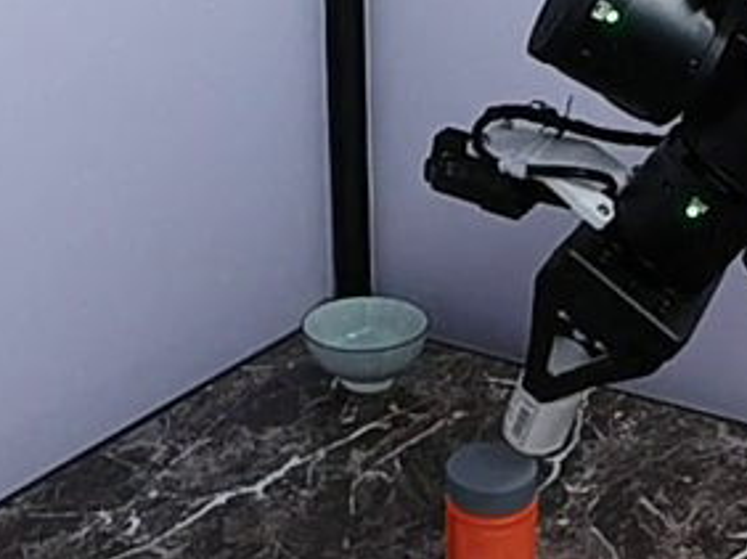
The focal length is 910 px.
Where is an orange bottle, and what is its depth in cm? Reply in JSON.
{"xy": [491, 544], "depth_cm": 49.6}
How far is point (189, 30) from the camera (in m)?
0.74
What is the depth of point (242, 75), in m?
0.81
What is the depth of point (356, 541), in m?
0.60
